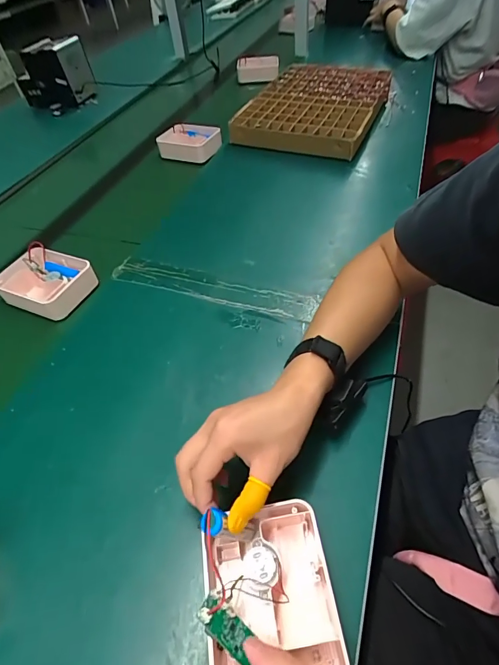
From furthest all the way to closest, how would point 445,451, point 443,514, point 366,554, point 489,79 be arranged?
point 489,79, point 445,451, point 443,514, point 366,554

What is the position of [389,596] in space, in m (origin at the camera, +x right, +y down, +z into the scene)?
(0.151, 0.283, 0.410)

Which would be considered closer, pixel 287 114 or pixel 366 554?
pixel 366 554

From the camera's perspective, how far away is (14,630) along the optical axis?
1.059 feet

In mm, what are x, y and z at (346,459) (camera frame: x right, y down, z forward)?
(103, 135, 408)

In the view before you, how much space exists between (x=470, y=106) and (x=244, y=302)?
1.258 m

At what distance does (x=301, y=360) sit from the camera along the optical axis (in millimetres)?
382

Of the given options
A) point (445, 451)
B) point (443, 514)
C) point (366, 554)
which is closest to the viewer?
point (366, 554)

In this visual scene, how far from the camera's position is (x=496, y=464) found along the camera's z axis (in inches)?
14.92

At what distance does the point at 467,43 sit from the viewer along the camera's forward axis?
1.123 m

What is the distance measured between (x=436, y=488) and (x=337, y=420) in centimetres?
17.3

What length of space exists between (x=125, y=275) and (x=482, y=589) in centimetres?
60.3

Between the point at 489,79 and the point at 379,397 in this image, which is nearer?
the point at 379,397

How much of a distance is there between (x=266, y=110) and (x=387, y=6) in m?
0.851

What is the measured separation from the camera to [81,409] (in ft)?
1.502

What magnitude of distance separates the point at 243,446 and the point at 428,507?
10.82 inches

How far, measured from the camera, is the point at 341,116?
83.4cm

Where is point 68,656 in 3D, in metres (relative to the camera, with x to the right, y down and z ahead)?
(-0.147, 0.263, 0.312)

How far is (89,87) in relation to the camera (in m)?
1.130

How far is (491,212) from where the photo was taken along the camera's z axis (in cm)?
30.5

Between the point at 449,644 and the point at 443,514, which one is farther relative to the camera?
the point at 443,514

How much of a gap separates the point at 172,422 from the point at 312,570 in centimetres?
20.9

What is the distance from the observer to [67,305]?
573 mm
